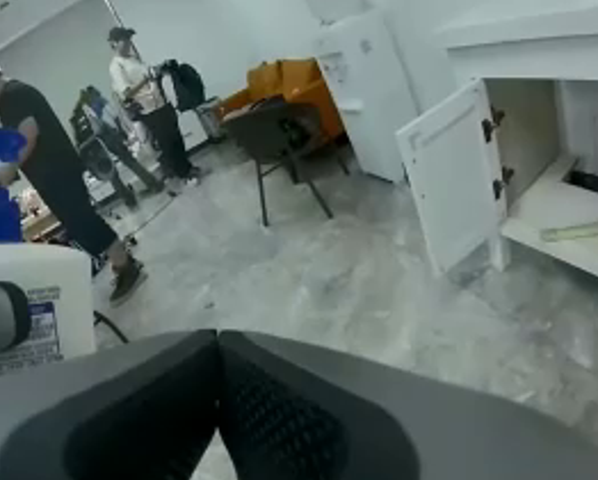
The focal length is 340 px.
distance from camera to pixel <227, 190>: 2.7 metres.
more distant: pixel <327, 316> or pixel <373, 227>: Pixel <373, 227>.
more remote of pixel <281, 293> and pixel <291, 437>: Pixel <281, 293>.
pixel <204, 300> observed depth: 1.7 metres.
